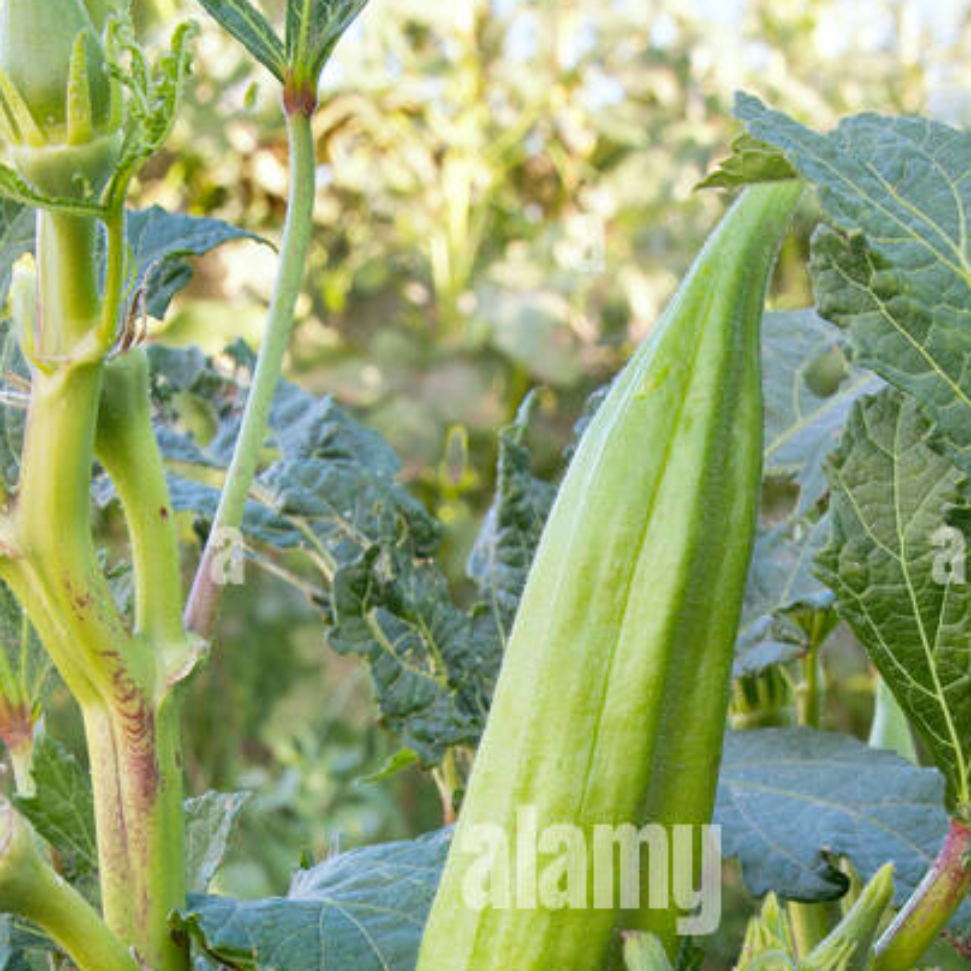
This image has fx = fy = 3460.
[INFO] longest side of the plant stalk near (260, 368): 7.4 centimetres
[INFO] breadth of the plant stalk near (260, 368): 0.4 centimetres
